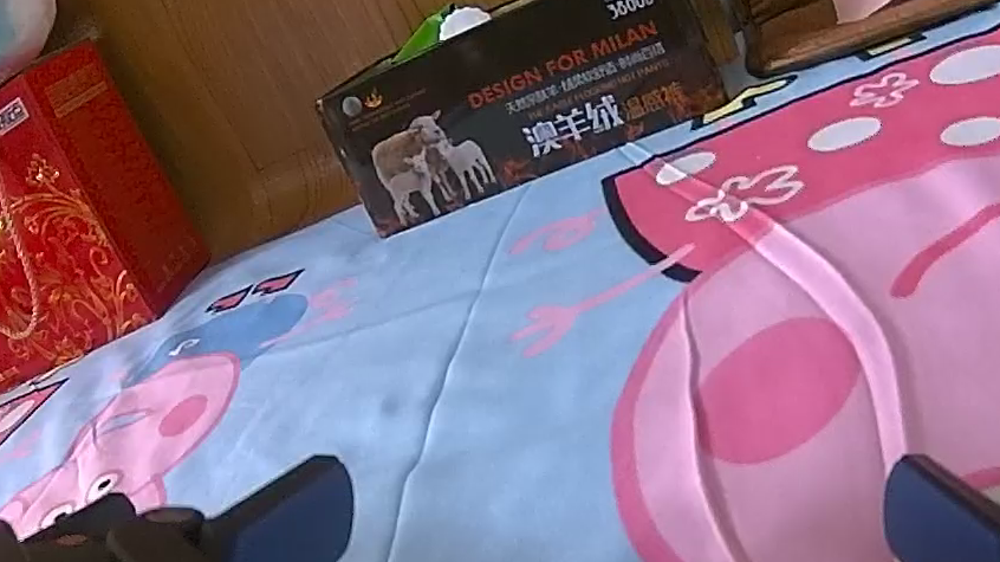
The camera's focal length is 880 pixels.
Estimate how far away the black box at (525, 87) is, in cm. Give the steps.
True span ≈ 20.0 cm
Edges: (339, 159), (699, 21)
Apparent span = √((699 - 339)² + (159 - 21)²) = 386 px
Depth = focal length · true span / apparent span = 880 · 20.0 / 386 = 45.6 cm
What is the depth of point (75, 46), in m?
0.531
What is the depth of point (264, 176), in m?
0.612
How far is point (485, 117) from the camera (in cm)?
43.5
